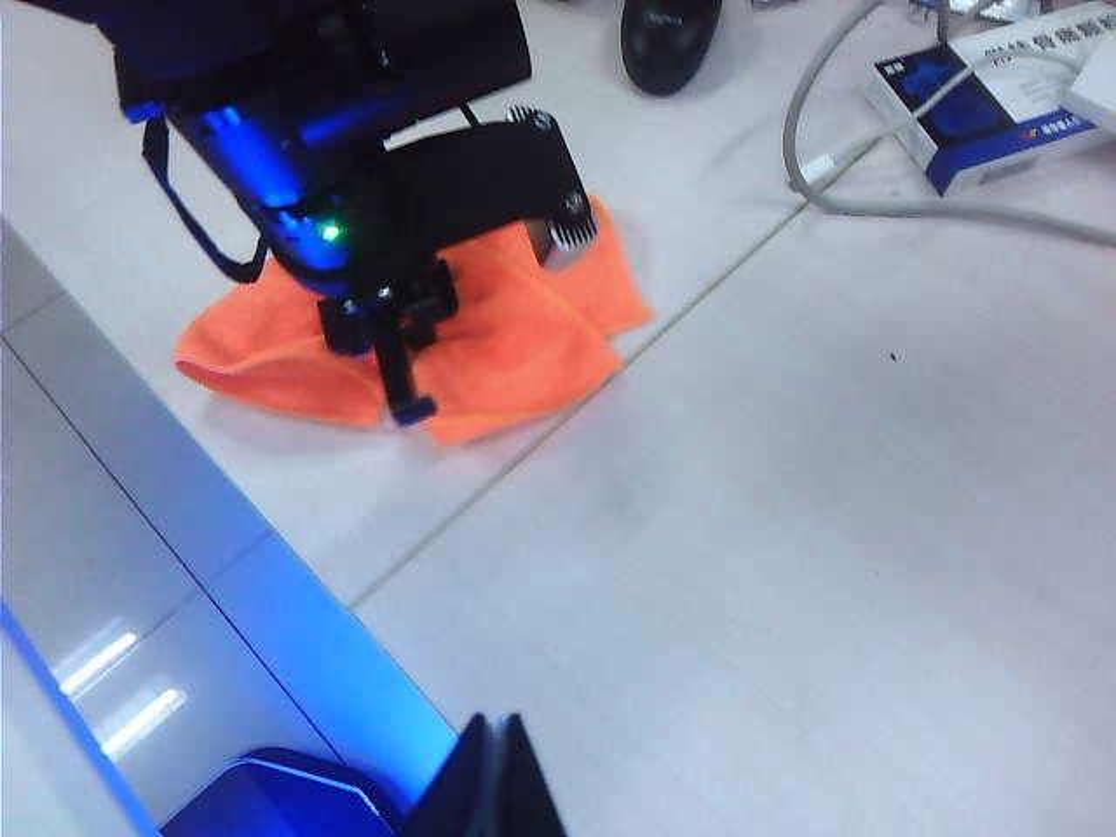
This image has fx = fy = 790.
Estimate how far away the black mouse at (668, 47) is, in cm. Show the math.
True span ~ 5.4 cm
Edge pixels: (621, 47), (707, 47)
Span in the image = 707 - 621 = 86 px
Distance from the camera = focal length * true span / span in the image = 790 * 5.4 / 86 = 49.6 cm
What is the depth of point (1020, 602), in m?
0.367
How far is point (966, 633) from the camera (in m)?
0.361
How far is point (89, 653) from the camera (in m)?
1.113
